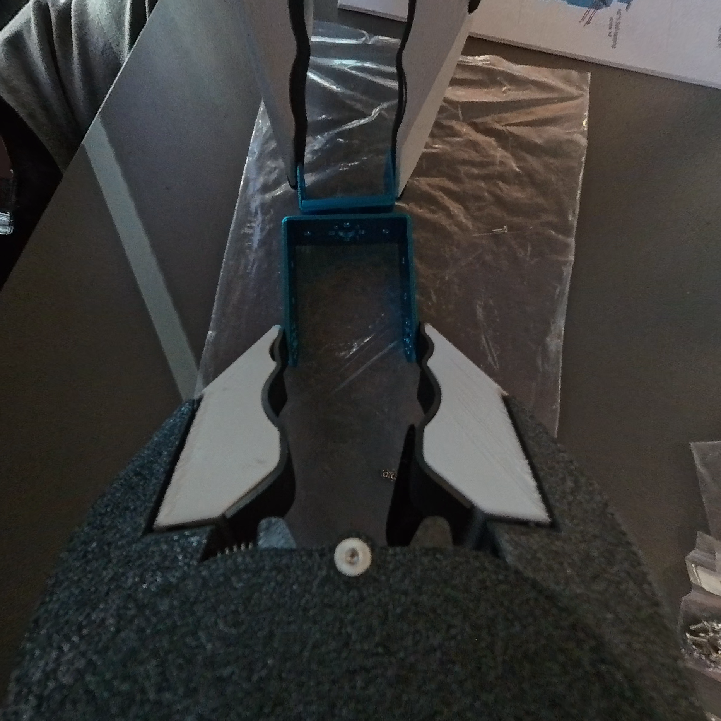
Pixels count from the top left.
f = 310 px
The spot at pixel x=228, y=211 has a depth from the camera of 16 cm.
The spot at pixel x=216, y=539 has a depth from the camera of 6 cm.
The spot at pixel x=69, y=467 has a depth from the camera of 14 cm.
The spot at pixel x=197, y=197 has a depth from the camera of 16 cm.
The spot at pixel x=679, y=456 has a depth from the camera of 16 cm.
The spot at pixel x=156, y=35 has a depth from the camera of 17 cm.
